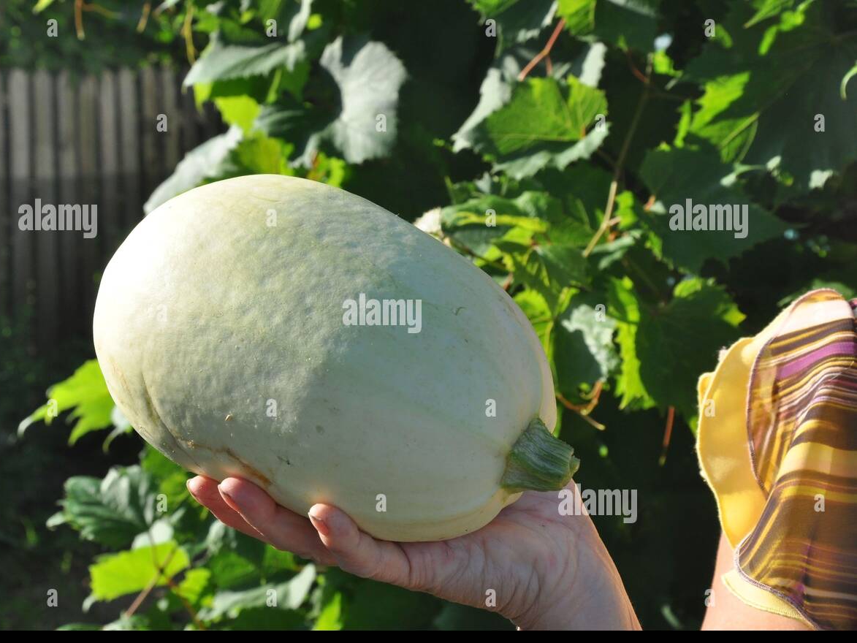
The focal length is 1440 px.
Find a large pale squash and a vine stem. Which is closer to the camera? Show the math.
Large pale squash: at (326, 377), depth ≈ 66.7 cm
Vine stem: at (622, 161), depth ≈ 85.3 cm
Compare the depths: 66.7 < 85.3
Closer: large pale squash
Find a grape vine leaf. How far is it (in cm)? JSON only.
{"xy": [508, 80], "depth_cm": 87.2}
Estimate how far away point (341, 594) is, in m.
0.949
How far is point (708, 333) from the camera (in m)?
0.818
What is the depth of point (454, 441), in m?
0.683
